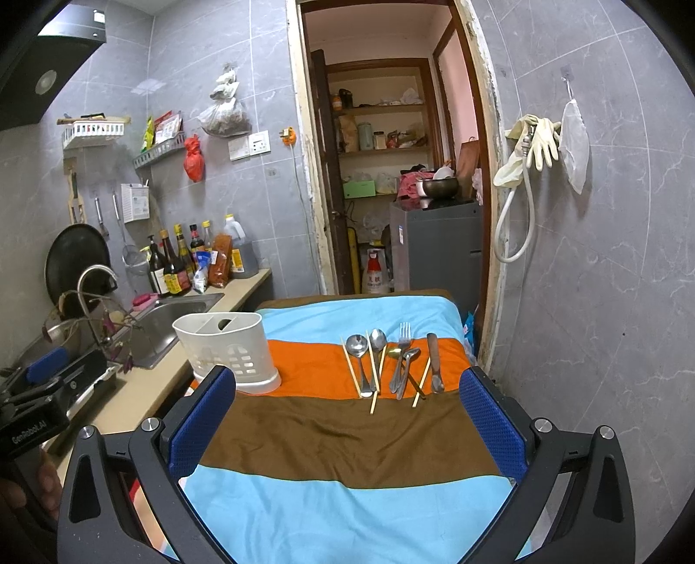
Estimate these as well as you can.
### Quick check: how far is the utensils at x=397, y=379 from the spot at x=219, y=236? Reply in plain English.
The distance separating the utensils at x=397, y=379 and the spot at x=219, y=236 is roughly 859 millimetres.

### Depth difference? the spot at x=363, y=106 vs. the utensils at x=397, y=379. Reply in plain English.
From the viewpoint, the spot at x=363, y=106 is farther than the utensils at x=397, y=379 by approximately 1397 millimetres.

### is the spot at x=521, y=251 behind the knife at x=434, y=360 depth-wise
yep

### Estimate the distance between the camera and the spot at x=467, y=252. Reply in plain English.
The spot at x=467, y=252 has a depth from the camera of 1340 millimetres.

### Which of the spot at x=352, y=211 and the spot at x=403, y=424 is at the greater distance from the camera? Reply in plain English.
Comparing the spot at x=403, y=424 and the spot at x=352, y=211, the more distant object is the spot at x=352, y=211.

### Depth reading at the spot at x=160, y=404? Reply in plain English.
The estimated depth of the spot at x=160, y=404 from the camera is 404 millimetres.

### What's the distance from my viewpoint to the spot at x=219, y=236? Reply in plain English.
The distance from the camera to the spot at x=219, y=236 is 946 millimetres.

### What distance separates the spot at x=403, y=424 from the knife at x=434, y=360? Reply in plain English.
The distance from the spot at x=403, y=424 to the knife at x=434, y=360 is 156 millimetres.

